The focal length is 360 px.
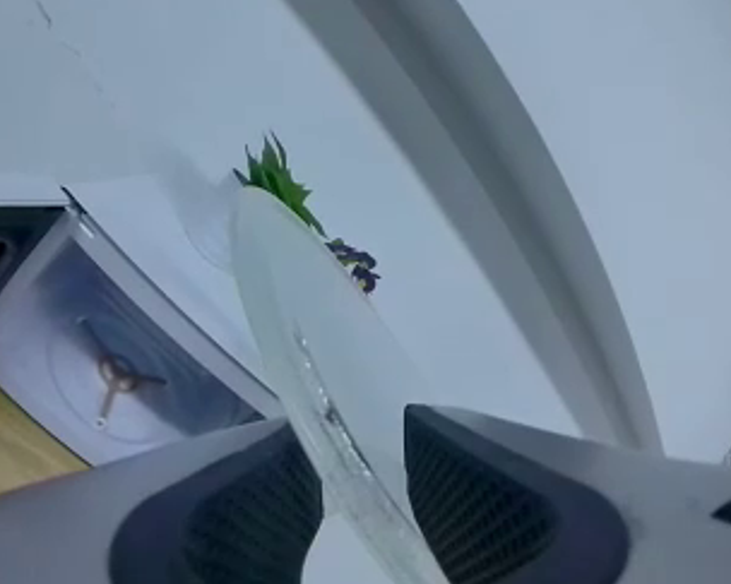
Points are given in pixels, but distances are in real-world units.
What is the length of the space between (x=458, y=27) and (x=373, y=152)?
248 mm

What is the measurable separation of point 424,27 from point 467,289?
503 millimetres

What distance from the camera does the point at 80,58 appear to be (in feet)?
1.442

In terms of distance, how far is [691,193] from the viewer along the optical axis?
1.961 feet

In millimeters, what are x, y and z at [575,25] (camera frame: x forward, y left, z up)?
(434, -339, 411)

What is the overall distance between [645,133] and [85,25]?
1.012 meters

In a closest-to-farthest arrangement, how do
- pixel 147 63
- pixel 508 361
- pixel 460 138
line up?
pixel 147 63 → pixel 460 138 → pixel 508 361

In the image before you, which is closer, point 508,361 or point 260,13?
point 260,13

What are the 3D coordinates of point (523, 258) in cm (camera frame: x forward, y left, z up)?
(73.8, -33.6, 6.7)

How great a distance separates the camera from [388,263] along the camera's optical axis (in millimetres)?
678

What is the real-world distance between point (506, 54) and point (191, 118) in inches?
19.94

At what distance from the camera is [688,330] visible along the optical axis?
0.729 m

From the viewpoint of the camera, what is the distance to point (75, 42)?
16.79 inches

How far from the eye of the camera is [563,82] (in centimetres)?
46.2

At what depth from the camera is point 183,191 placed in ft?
1.828

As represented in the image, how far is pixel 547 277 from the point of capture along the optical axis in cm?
76.8

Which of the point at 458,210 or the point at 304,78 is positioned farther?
the point at 458,210

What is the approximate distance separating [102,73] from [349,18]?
0.437 m

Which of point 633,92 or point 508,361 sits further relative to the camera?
point 508,361

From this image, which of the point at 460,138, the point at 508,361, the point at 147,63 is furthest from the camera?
the point at 508,361

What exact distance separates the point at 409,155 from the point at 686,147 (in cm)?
57.7

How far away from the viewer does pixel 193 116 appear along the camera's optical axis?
0.518 metres

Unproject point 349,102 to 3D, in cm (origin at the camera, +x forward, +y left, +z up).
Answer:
(56.1, 2.6, 32.1)
